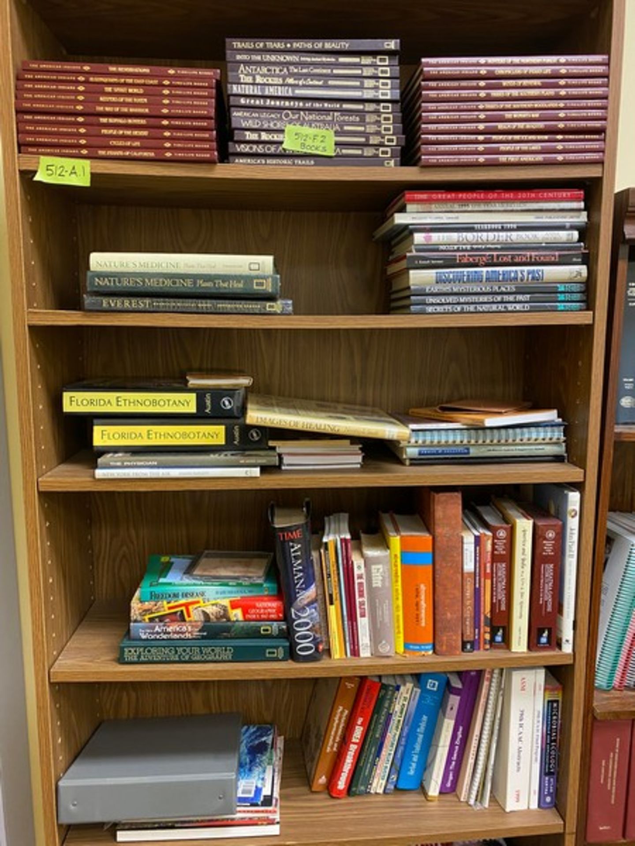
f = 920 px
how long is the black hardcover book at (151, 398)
0.27 metres
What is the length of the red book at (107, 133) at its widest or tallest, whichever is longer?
0.27 metres
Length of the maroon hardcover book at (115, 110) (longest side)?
0.28 metres
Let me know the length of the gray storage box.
0.29 metres
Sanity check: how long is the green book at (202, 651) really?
0.26 metres
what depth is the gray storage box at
1.44 metres
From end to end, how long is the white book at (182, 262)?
0.26 metres
